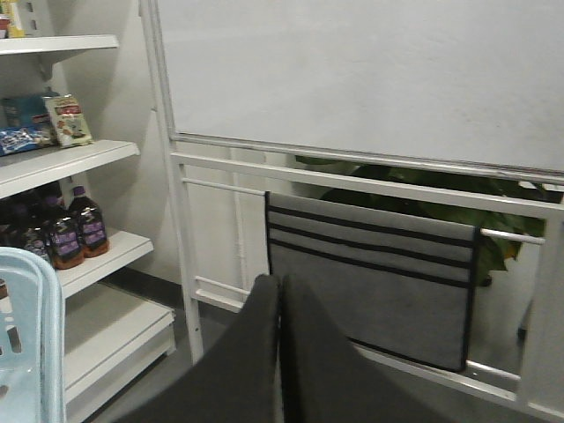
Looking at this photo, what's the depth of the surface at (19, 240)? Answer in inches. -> 43.7
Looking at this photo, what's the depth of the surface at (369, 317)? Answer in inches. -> 33.5
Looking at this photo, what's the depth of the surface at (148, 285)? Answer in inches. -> 69.8
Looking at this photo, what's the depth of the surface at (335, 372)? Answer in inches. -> 2.8
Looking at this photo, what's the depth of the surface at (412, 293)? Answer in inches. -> 30.8
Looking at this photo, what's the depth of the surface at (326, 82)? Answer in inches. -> 29.2
